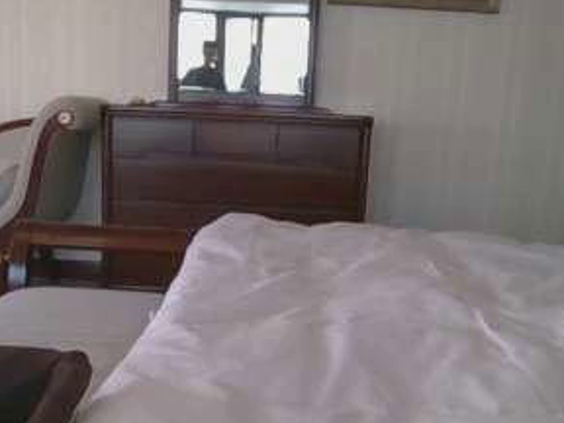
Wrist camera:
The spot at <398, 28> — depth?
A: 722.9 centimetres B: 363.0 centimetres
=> B: 363.0 centimetres
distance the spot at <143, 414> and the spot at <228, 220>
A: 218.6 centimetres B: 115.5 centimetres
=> B: 115.5 centimetres
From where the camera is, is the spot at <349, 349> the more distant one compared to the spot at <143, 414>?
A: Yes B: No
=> A: Yes
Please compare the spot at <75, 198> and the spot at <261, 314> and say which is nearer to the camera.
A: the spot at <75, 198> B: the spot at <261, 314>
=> B: the spot at <261, 314>
